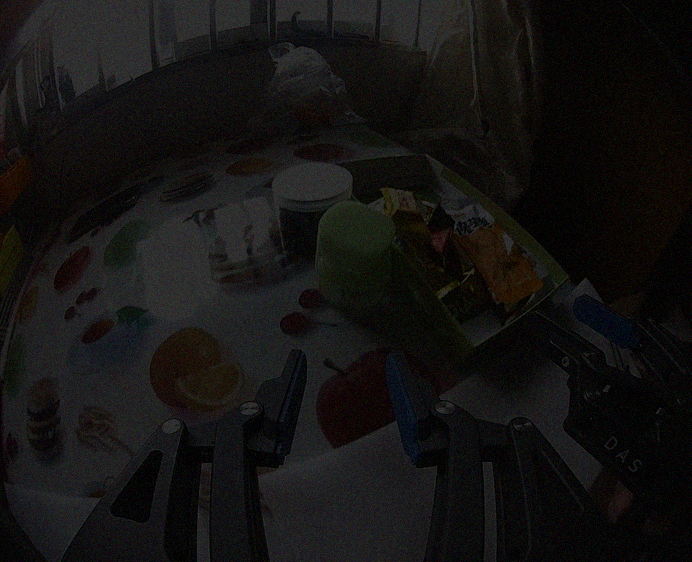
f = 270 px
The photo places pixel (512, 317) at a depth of eighteen centimetres.
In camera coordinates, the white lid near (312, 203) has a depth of nineteen centimetres.
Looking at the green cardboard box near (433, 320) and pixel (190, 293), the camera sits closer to the green cardboard box near (433, 320).
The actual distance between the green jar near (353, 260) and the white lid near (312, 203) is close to seven centimetres.
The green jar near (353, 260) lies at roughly sixteen centimetres from the camera.
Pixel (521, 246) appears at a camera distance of twenty-two centimetres.
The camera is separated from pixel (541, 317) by eleven centimetres.
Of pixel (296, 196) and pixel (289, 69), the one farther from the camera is pixel (289, 69).
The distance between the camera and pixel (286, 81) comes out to thirty-eight centimetres.
